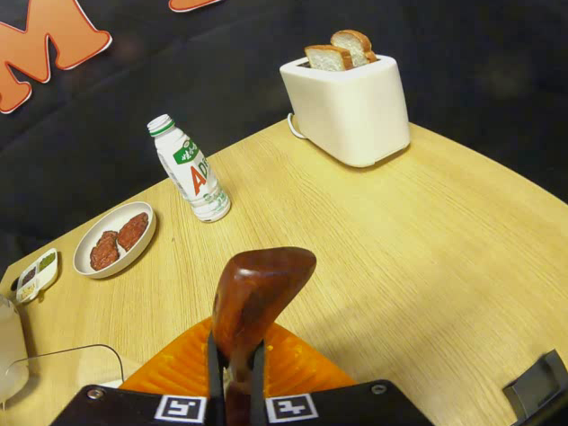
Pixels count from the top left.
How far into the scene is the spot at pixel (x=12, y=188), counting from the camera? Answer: 55.3 centimeters.
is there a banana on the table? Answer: no, there isn't one
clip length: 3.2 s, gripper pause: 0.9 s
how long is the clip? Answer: the clip is 3.2 s long.
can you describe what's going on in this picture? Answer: a gripper with orange fingers is holding a dark, glossy reddish-brown object over a light wooden table. on the table there's a white toaster with bread in it, a white bottle with green and red print, a bowl with two brownish-red pieces of food and a small sectioned dish. the backdrop is black with some big orange letters on it.
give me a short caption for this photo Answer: a gripper holds a shiny brown object above a wooden table set with breakfast-style items.
